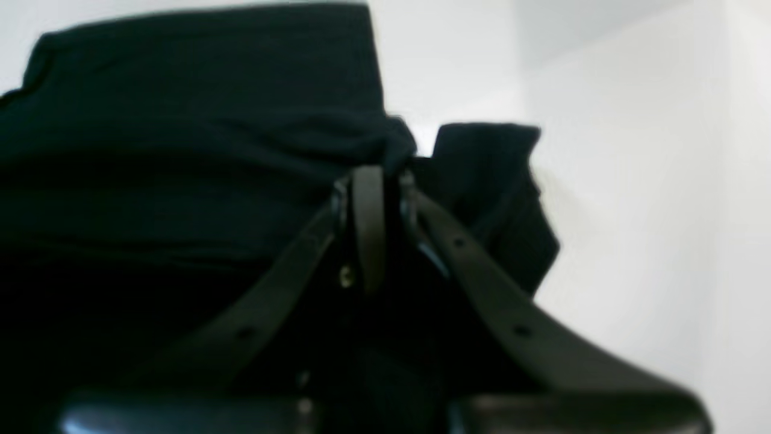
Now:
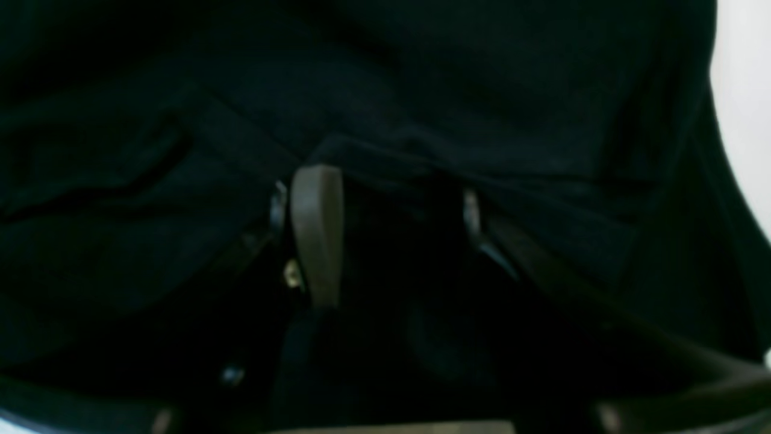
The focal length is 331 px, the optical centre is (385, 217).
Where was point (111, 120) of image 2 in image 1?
[34, 393]
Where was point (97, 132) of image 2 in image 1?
[17, 402]
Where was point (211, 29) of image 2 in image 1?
[145, 324]
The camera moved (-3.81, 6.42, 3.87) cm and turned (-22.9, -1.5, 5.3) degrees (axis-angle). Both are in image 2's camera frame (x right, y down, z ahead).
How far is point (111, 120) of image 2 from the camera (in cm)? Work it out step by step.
In image 1: (34, 393)
Lens distortion: too large to triangulate
Estimated depth ≈ 12.3 cm
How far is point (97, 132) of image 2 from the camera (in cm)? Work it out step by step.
In image 1: (17, 402)
Lens distortion: too large to triangulate
Estimated depth ≈ 12.3 cm
